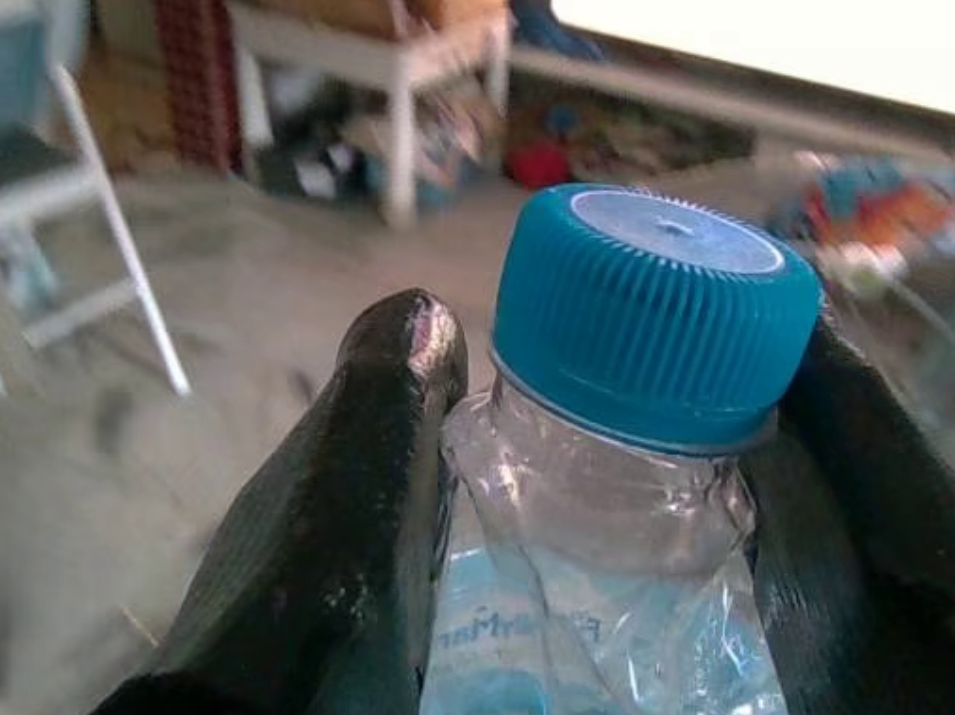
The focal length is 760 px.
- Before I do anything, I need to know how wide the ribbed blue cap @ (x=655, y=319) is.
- 3 cm
